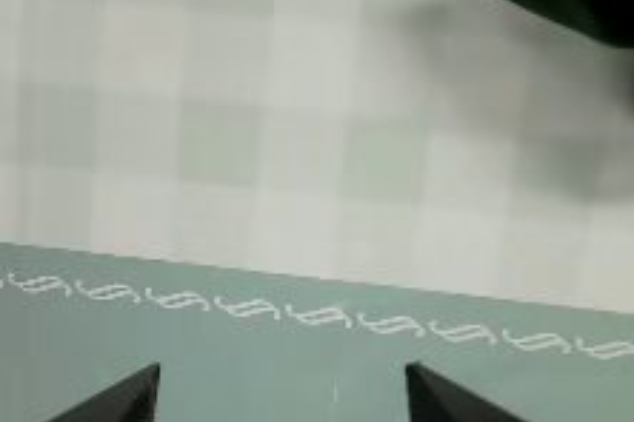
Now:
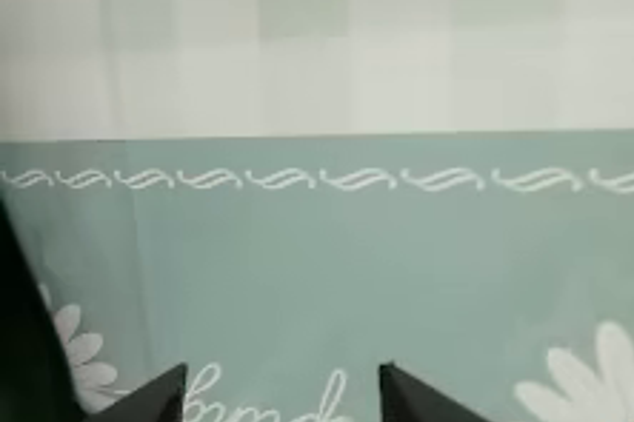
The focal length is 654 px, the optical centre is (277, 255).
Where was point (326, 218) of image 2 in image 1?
[217, 330]
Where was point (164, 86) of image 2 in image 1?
[76, 198]
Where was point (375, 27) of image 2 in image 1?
[278, 181]
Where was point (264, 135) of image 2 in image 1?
[169, 254]
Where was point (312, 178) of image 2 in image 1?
[209, 295]
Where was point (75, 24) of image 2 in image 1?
out of view
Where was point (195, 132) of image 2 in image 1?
[102, 243]
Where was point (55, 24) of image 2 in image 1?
out of view
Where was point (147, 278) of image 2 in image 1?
[27, 372]
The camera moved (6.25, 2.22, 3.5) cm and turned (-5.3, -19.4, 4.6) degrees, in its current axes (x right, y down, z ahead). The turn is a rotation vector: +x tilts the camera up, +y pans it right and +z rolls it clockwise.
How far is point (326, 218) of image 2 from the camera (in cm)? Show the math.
Match in image 1: (217, 330)
Lens distortion: small
Corrected for the turn = (217, 330) rotated by (5.3, 19.4, -4.6) degrees = (446, 265)
Shift in x = 446 − 326 = 120 px
Pixels from centre = 446 − 277 = 169 px
Depth = (focal length × move right − pixels from centre × move ahead) ÷ shift = (654 × 6.25 − 169 × 3.5) ÷ 120 = (4087.5 − 591.5) ÷ 120 = 3496 ÷ 120 = 29.1 cm
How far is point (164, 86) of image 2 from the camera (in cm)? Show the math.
Match in image 1: (76, 198)
Lens distortion: small
Corrected for the turn = (76, 198) rotated by (5.3, 19.4, -4.6) degrees = (296, 147)
Shift in x = 296 − 164 = 132 px
Pixels from centre = 296 − 277 = 19 px
Depth = (focal length × move right − pixels from centre × move ahead) ÷ shift = (654 × 6.25 − 19 × 3.5) ÷ 132 = (4087.5 − 66.5) ÷ 132 = 4021 ÷ 132 = 30.5 cm
